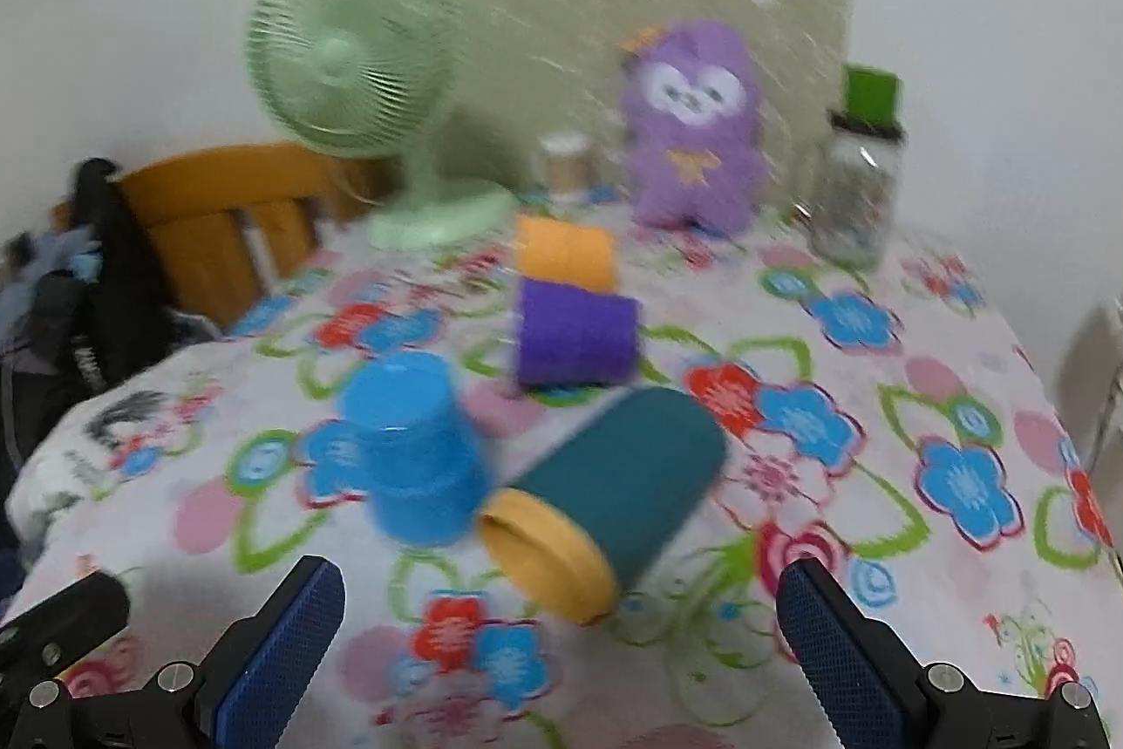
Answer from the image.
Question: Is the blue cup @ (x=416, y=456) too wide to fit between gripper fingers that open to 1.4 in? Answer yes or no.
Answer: yes

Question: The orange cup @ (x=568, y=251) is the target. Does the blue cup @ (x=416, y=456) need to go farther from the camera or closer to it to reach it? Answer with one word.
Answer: farther

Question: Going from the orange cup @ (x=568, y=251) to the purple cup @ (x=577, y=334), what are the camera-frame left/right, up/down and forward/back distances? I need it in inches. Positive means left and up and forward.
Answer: [-0.1, -2.8, -3.0]

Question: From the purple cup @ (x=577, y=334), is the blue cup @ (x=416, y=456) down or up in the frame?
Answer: down

